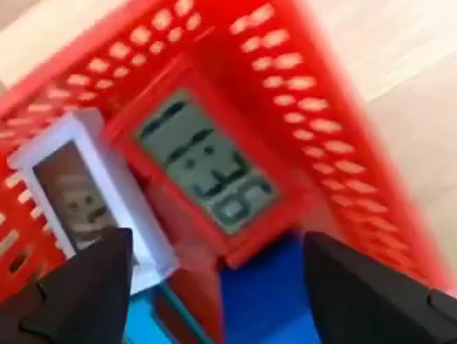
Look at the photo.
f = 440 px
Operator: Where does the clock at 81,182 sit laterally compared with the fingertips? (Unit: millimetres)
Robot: Left 41 mm
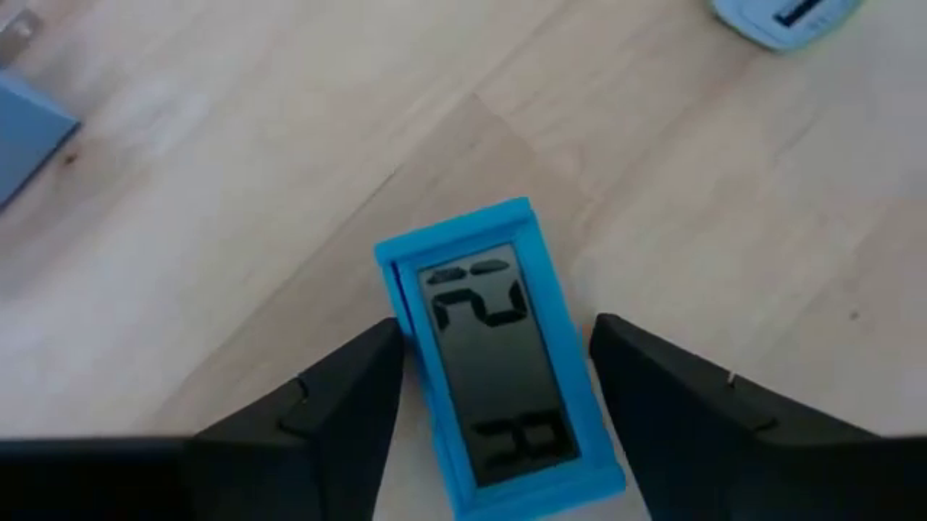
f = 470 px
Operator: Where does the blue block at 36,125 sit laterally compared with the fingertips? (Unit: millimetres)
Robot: Left 111 mm
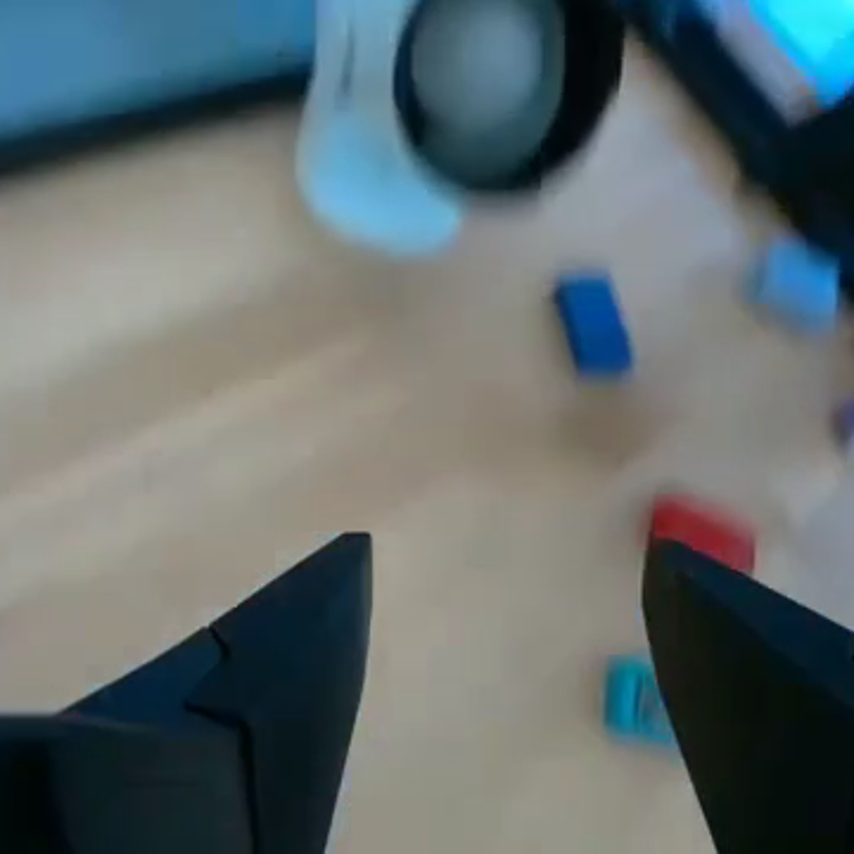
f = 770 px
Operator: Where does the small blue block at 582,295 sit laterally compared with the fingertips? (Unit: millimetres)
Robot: Right 79 mm
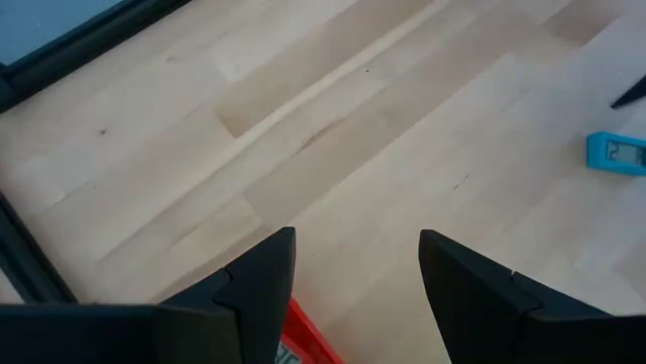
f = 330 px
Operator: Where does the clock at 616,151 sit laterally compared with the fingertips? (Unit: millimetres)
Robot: Right 289 mm
